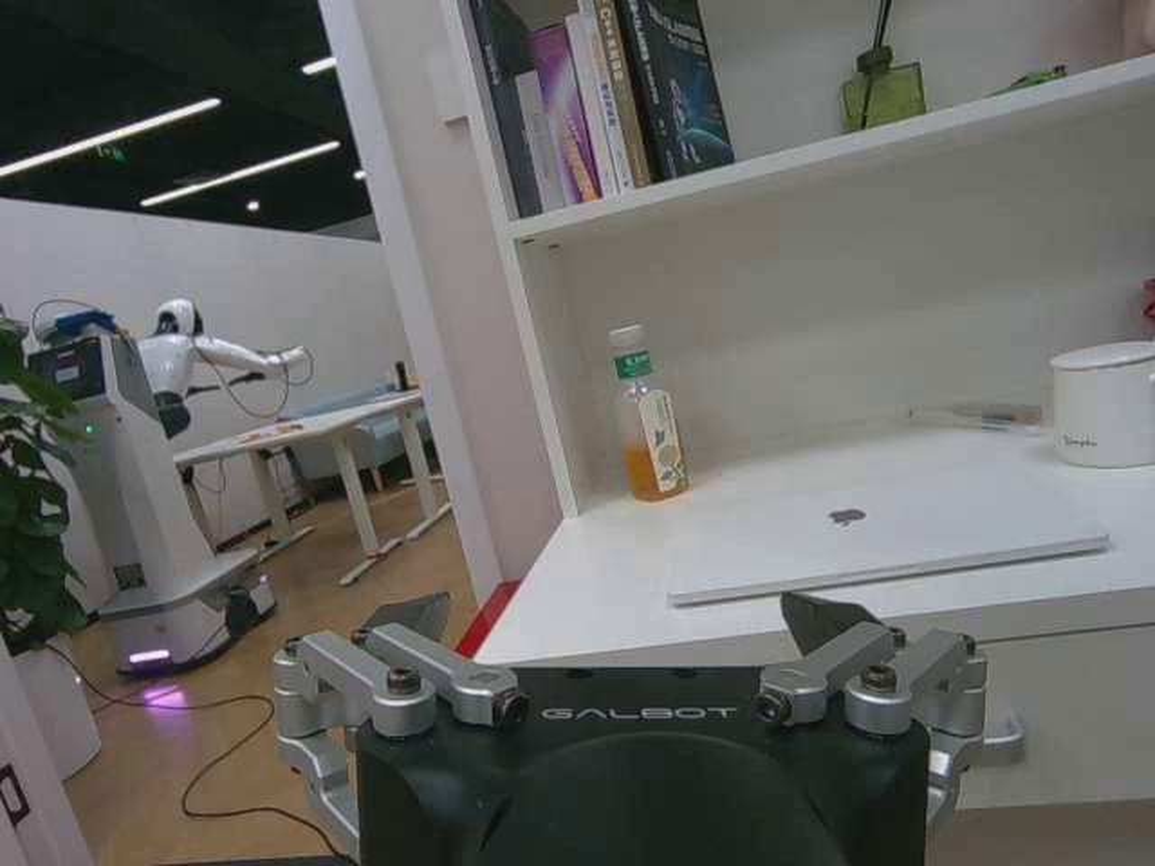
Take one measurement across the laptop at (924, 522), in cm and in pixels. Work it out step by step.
Physical size ≈ 31.3 cm
Edge pixels: (668, 557), (1076, 502)
Size in the image = √((1076 − 668)² + (557 − 502)²) = 412 px
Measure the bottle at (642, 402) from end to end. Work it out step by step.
Physical size ≈ 19.5 cm
Edge pixels: (629, 328), (661, 498)
Size in the image = √((661 − 629)² + (498 − 328)²) = 173 px
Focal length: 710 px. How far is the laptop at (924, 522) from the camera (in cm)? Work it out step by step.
Depth = focal length × physical size ÷ size in the image = 710 × 31.3 ÷ 412 = 53.9 cm
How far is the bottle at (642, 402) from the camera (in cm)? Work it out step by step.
Depth = focal length × physical size ÷ size in the image = 710 × 19.5 ÷ 173 = 80.0 cm
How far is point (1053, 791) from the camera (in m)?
0.452
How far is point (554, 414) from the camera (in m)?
0.799
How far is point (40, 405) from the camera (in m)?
2.204
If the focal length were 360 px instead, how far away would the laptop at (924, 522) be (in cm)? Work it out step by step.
Depth = focal length × physical size ÷ size in the image = 360 × 31.3 ÷ 412 = 27.3 cm
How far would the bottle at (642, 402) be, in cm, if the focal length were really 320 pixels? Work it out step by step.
Depth = focal length × physical size ÷ size in the image = 320 × 19.5 ÷ 173 = 36.1 cm
